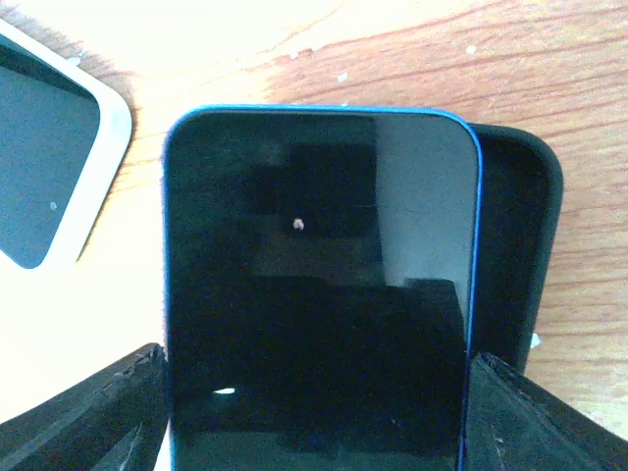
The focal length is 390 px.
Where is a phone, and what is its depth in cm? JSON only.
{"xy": [64, 122], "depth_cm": 13.0}
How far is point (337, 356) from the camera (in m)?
0.086
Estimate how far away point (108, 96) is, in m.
0.127
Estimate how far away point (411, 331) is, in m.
0.085
